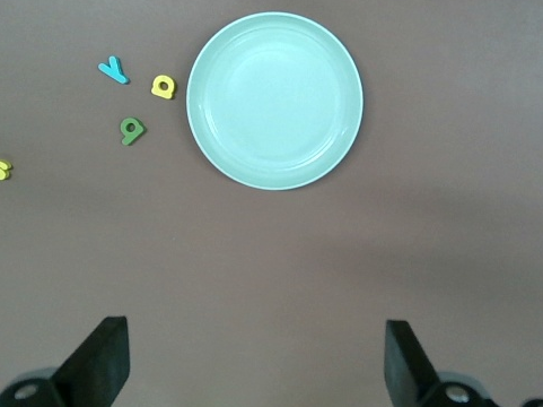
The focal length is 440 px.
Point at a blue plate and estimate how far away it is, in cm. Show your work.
Pixel: (276, 86)
Endpoints: (274, 13), (274, 189)
Size in the image = 189 - 13 = 176 px
Actual size ≈ 19.8 cm
Depth = focal length · actual size / size in the image = 440 · 19.8 / 176 = 49.5 cm
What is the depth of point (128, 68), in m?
0.510
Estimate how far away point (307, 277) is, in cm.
56.6
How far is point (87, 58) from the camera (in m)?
0.508
